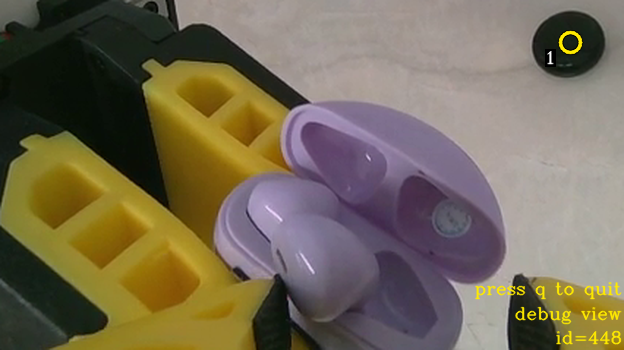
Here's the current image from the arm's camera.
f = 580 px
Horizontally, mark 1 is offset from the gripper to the right.
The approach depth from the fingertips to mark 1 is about 30 centimetres.
